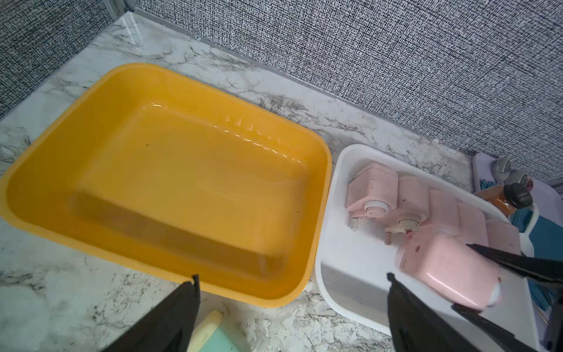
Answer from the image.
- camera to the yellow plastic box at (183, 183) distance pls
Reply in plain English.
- Seen from the camera, the yellow plastic box at (183, 183) lies at a depth of 12.2 inches.
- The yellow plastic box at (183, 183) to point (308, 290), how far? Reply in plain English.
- The yellow plastic box at (183, 183) and point (308, 290) are 9.8 inches apart.
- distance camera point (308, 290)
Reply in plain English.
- Point (308, 290) has a depth from the camera of 11.8 inches.
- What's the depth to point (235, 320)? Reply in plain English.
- In camera coordinates, point (235, 320) has a depth of 10.4 inches.
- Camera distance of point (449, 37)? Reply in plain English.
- In this image, the depth of point (449, 37) is roughly 15.3 inches.
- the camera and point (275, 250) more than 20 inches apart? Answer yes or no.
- no
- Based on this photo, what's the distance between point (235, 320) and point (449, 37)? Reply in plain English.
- The actual distance between point (235, 320) and point (449, 37) is close to 23.7 inches.
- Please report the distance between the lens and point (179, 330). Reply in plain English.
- Along the camera's viewing axis, point (179, 330) is 3.2 inches out.
